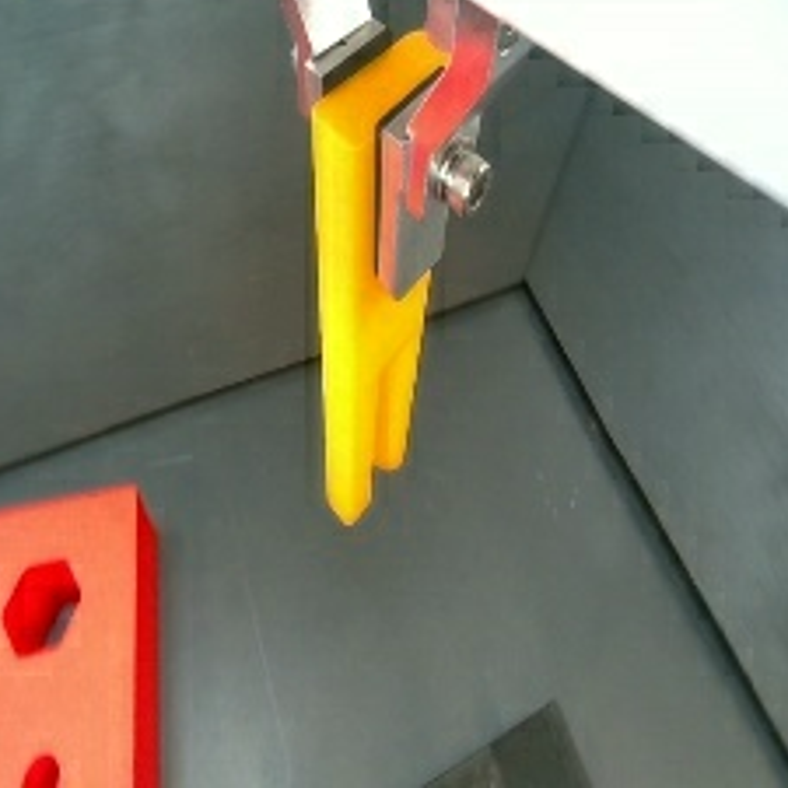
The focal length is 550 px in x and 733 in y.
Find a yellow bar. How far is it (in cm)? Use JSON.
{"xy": [372, 337], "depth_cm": 17.3}
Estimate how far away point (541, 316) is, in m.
0.425
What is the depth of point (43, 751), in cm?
23.4
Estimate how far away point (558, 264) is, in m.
0.415
